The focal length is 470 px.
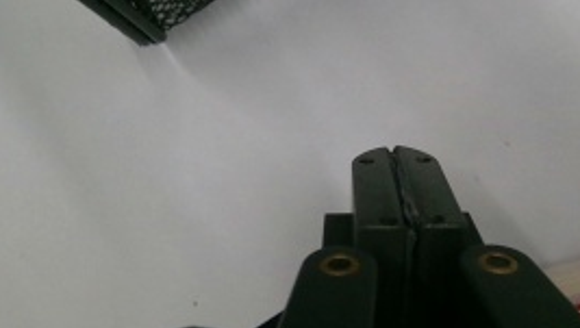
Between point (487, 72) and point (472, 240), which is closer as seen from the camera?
point (472, 240)

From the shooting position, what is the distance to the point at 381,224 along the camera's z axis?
0.078 metres

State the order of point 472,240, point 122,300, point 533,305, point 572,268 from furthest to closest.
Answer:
1. point 122,300
2. point 572,268
3. point 472,240
4. point 533,305

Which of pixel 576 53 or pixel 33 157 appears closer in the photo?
pixel 576 53

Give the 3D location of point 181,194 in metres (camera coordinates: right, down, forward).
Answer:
(-0.032, 0.009, 0.146)

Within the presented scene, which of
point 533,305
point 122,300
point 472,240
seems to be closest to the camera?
point 533,305

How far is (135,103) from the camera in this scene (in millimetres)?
153

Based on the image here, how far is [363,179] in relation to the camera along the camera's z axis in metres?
0.093

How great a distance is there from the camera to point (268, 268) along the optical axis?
0.455ft

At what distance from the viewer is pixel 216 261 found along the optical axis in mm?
142

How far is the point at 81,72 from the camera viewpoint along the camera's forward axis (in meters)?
0.157

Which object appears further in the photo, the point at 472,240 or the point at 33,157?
the point at 33,157

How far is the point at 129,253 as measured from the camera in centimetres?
14.7

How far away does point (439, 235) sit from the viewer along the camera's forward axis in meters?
0.076

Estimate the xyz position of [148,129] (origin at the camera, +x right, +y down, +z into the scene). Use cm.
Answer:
(-4.2, -1.1, 15.1)

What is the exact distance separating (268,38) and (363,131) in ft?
0.138

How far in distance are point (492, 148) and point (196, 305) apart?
0.317 ft

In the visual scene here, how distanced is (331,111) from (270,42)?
0.029 meters

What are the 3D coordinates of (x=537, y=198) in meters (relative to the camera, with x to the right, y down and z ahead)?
(0.070, 0.010, 0.126)

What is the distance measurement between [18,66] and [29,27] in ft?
0.044

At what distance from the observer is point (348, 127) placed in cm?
13.9

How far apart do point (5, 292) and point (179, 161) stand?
0.209 ft

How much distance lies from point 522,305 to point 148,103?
124 millimetres
